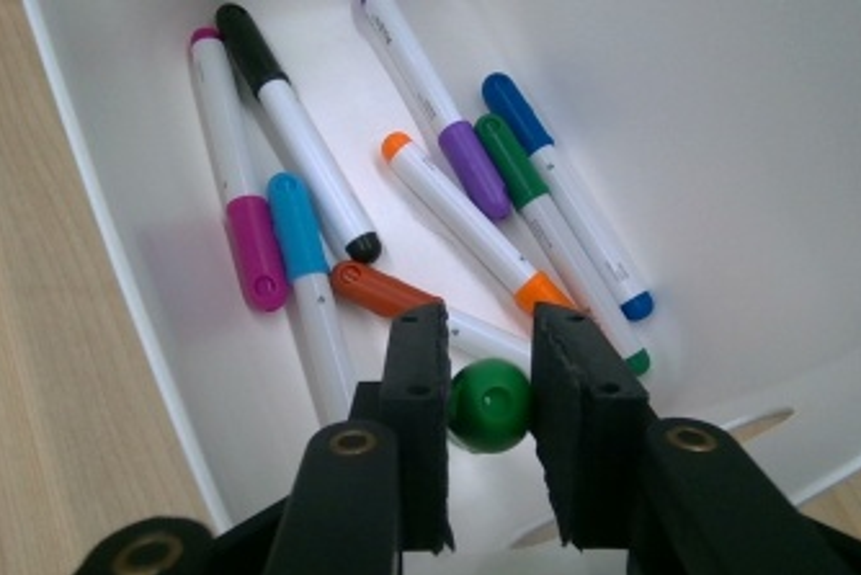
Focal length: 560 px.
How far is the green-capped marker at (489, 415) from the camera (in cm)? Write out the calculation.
Real span ~ 1.6 cm
Edges: (489, 359), (489, 452)
Span in pixels = 452 - 359 = 93 px
Distance from the camera = focal length * real span / span in pixels = 560 * 1.6 / 93 = 9.6 cm
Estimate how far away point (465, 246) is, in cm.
25.8
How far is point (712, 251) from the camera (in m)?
0.214
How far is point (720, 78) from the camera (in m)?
0.182
